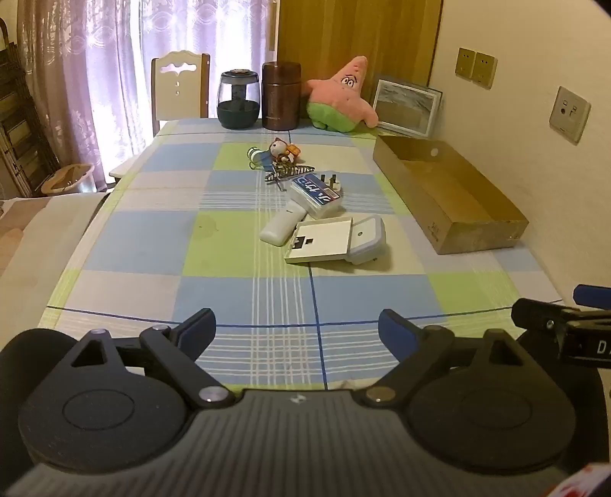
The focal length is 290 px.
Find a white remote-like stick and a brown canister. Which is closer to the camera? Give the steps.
White remote-like stick: at (277, 232), depth ≈ 42.5 cm
Brown canister: at (281, 78), depth ≈ 67.2 cm
Comparison: 42.5 < 67.2
Answer: white remote-like stick
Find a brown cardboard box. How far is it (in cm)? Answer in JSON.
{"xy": [459, 209], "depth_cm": 52.7}
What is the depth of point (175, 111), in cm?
131.4
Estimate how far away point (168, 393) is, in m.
0.06
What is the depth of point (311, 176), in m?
0.50
